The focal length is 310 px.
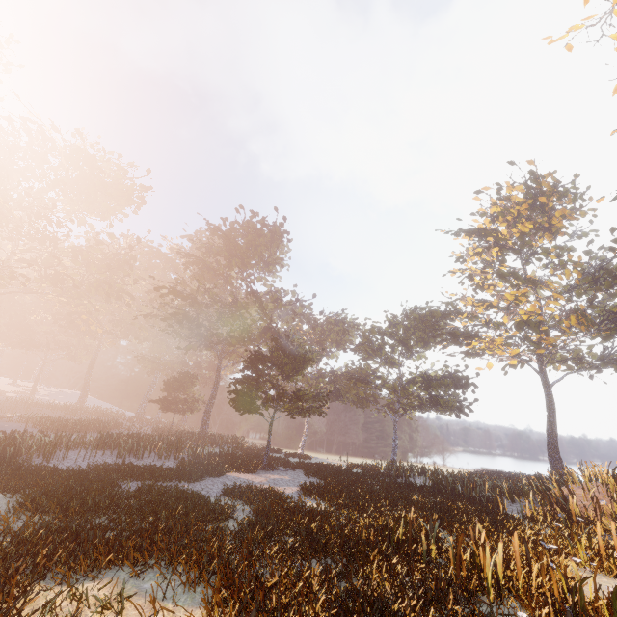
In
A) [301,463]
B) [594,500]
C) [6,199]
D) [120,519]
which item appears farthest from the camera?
[6,199]

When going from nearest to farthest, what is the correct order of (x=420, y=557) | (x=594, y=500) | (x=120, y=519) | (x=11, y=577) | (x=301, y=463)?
(x=11, y=577)
(x=420, y=557)
(x=120, y=519)
(x=594, y=500)
(x=301, y=463)

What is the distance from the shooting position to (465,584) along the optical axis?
6.62 metres

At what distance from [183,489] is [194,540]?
5.42 m

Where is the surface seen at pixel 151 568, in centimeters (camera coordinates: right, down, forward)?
(-321, 533, 632)

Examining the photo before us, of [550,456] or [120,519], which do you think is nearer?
[120,519]

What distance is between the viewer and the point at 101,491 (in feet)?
33.7

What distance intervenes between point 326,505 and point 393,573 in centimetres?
556

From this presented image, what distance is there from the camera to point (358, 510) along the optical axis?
12266mm

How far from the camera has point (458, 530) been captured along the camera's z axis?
10297 millimetres

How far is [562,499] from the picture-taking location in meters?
15.0

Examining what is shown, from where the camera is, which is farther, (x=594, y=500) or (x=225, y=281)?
(x=225, y=281)

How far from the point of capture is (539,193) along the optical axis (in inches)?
1300

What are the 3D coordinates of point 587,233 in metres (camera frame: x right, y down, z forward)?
(30.36, -8.13, 33.56)

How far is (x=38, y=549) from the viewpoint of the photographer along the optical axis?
238 inches

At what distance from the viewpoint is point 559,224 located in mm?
32156

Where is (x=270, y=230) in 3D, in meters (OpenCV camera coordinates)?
(-4.51, -9.18, 36.50)

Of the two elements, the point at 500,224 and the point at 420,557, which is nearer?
the point at 420,557

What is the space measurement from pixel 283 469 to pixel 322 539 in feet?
47.8

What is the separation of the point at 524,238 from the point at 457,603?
132 feet

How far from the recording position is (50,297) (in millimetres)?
41438

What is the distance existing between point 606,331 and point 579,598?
2802 cm

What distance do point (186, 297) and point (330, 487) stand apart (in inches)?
884
